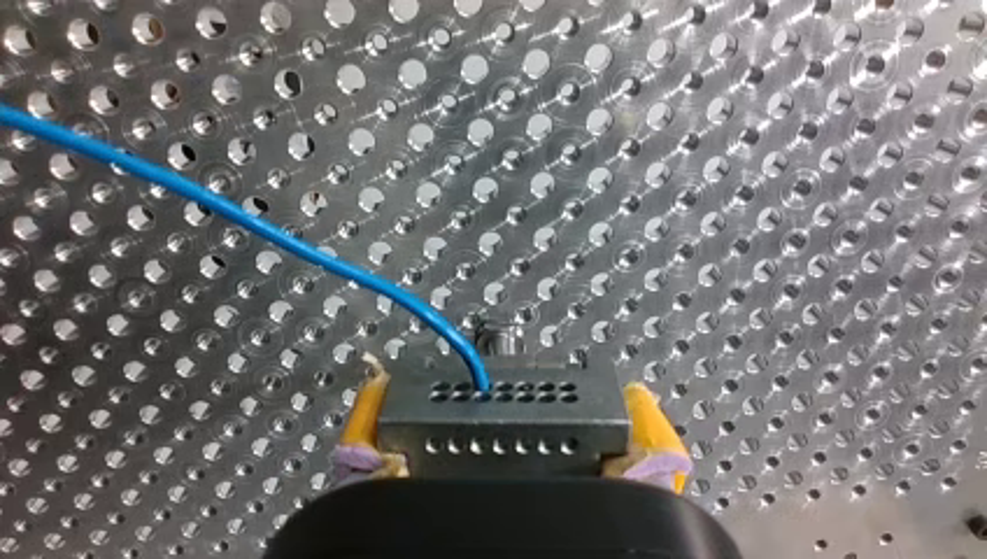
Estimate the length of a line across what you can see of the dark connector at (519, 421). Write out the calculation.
Actual size ≈ 4.7 cm
Opposite edges: (379, 410), (628, 430)
Apparent size = √((628 - 379)² + (430 - 410)²) = 250 px
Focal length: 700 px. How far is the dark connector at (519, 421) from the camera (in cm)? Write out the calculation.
Depth = focal length · actual size / apparent size = 700 · 4.7 / 250 = 13.2 cm
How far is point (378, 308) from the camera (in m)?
0.26
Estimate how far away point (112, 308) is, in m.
0.26
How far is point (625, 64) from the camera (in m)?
0.23
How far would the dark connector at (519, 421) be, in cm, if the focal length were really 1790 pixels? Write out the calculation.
Depth = focal length · actual size / apparent size = 1790 · 4.7 / 250 = 33.7 cm
